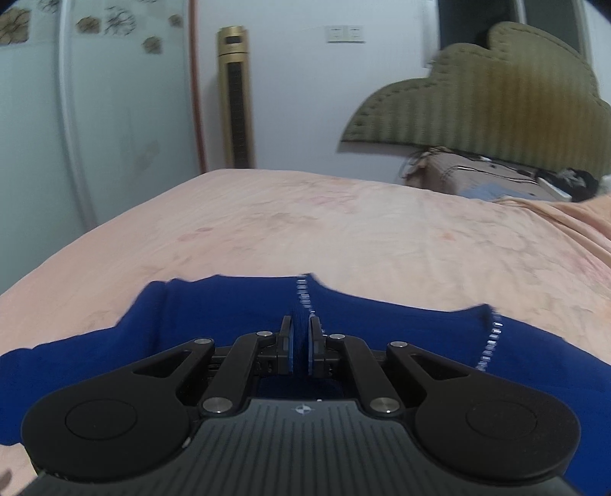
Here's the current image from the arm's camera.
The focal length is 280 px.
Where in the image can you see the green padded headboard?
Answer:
[497, 95]
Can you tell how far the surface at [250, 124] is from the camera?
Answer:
Depth: 1086 mm.
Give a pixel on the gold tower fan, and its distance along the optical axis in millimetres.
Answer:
[235, 99], 1003 mm
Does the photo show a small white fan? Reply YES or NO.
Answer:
NO
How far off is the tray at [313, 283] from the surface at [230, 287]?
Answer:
I can't see the tray here.
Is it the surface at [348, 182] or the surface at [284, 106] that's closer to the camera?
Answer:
The surface at [348, 182].
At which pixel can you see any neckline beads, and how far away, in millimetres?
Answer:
[491, 343], 197 mm
